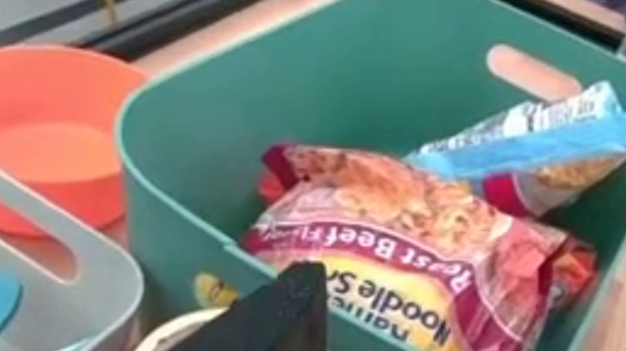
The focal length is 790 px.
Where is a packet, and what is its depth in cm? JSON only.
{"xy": [439, 262], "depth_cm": 28.7}
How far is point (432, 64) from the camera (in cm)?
47.9
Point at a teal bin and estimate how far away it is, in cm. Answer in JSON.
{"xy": [371, 79], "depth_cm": 46.1}
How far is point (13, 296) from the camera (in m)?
0.298
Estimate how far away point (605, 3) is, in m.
3.328
